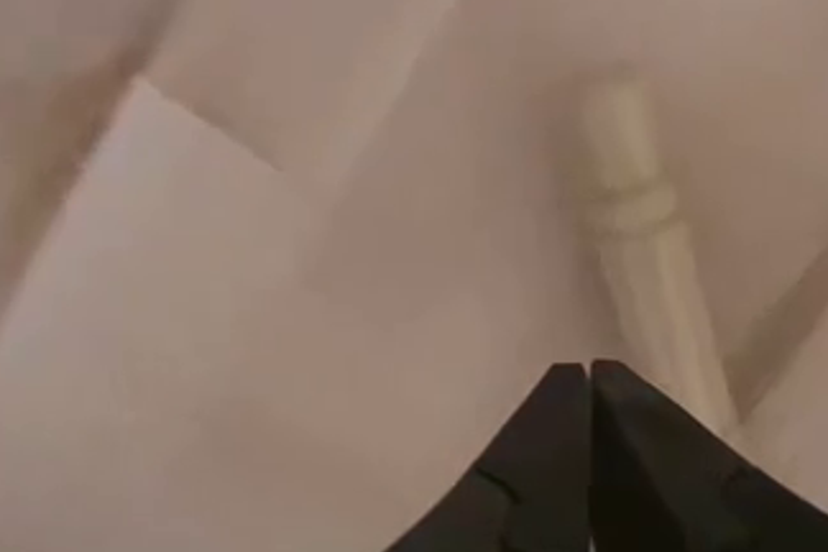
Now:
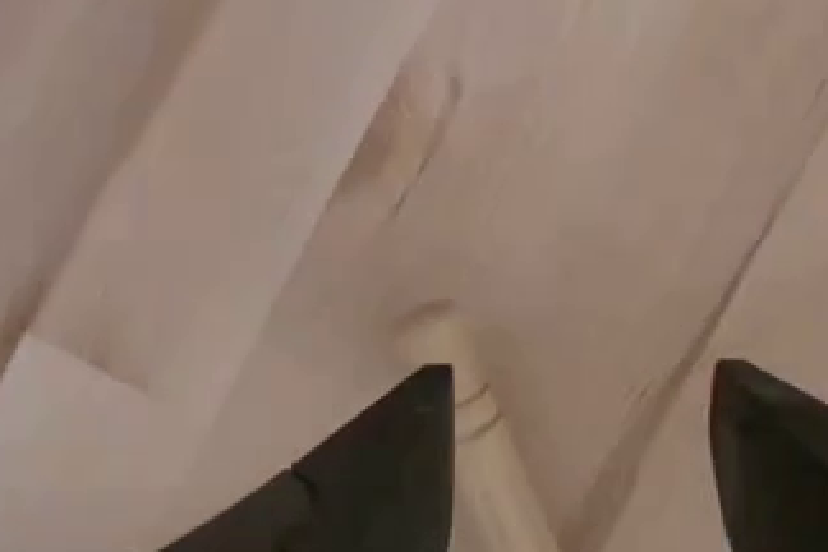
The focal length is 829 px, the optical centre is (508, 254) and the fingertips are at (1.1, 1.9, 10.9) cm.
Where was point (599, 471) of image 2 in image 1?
[774, 307]
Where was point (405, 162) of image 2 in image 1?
out of view
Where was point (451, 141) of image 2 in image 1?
out of view
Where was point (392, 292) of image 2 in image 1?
[559, 52]
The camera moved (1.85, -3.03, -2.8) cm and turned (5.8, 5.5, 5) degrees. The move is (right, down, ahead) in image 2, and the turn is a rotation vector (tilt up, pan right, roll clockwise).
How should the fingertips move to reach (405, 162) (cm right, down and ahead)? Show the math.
In image 1: out of view, so can't triangulate
Depth by eye ≈ 18.7 cm
Right of the camera = (x − centre x) × depth / focal length = (405 − 508) × 18.7 / 829 = -2.3 cm
Down from the camera = (y − centre y) × depth / focal length = (162 − 254) × 18.7 / 829 = -2.1 cm
Offset = (right, down, depth) − fingertips = (-2.3, -2.1, 18.7) − (1.1, 1.9, 10.9) = (-3.4, -4.0, 7.8) cm
Would closing now pinch that exact spot? no
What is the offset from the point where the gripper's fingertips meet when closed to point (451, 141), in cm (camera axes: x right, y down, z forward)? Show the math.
In image 1: out of view, so can't triangulate
Depth by eye ≈ 18.7 cm
Right of the camera = (x − centre x) × depth / focal length = (451 − 508) × 18.7 / 829 = -1.3 cm
Down from the camera = (y − centre y) × depth / focal length = (141 − 254) × 18.7 / 829 = -2.5 cm
Offset = (right, down, depth) − fingertips = (-1.3, -2.5, 18.7) − (1.1, 1.9, 10.9) = (-2.4, -4.4, 7.8) cm
Would closing now pinch that exact spot? no
